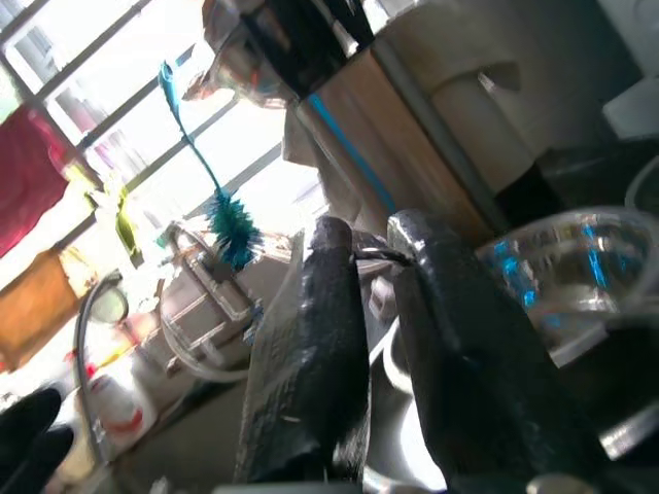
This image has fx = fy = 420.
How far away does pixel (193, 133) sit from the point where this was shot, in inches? 26.7
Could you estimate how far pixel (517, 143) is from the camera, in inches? 18.1
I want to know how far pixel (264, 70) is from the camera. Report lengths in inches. 19.2
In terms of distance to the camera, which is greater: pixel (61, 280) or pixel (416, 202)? pixel (61, 280)
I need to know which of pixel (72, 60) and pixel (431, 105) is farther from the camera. pixel (72, 60)
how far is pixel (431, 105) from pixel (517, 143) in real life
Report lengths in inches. 6.0
